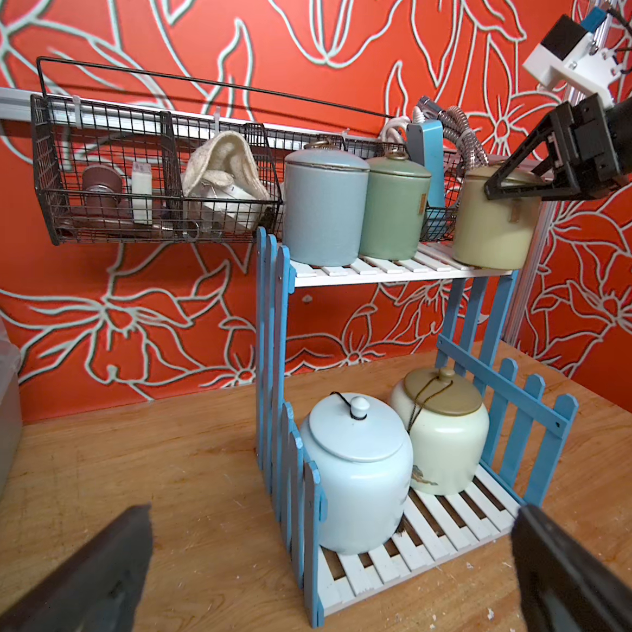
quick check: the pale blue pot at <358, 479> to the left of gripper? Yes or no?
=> no
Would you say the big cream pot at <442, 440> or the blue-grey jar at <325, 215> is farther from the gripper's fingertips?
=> the big cream pot
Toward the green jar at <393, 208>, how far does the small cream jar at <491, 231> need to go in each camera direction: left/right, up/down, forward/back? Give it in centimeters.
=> 10.1 cm to the left; 1.9 cm up; 1.0 cm back
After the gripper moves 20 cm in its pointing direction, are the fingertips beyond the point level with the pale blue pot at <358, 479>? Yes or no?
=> yes
